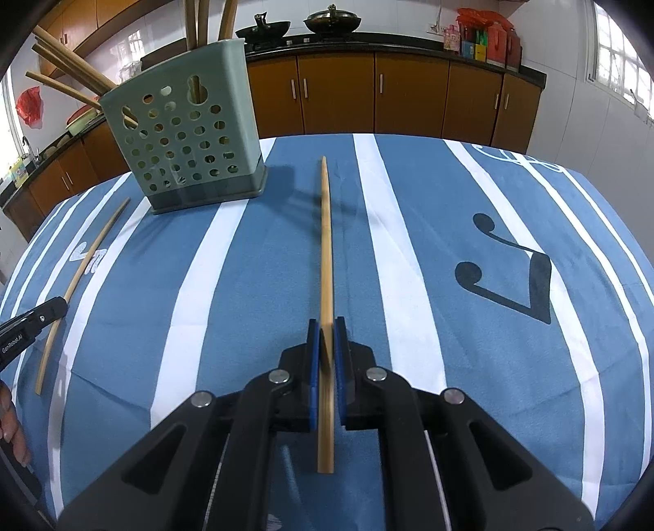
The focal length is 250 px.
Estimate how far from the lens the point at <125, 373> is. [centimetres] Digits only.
11.1
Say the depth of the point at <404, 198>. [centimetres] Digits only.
20.3
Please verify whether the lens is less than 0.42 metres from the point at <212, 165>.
Yes.
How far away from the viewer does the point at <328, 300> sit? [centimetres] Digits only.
13.6
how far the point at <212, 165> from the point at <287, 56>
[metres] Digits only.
1.136
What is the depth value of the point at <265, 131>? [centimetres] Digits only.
117.1
